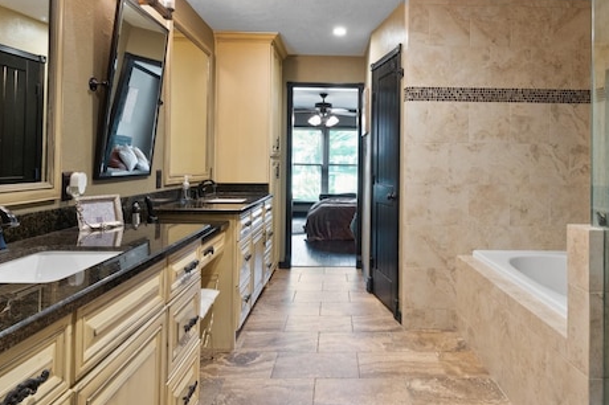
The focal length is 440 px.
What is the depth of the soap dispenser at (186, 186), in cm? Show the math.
Opposite edges: (185, 174), (185, 201)
Actual size: about 21.3 cm
Size in the image = 201 - 174 = 27 px
Distance = focal length * actual size / size in the image = 440 * 21.3 / 27 = 347.1 cm
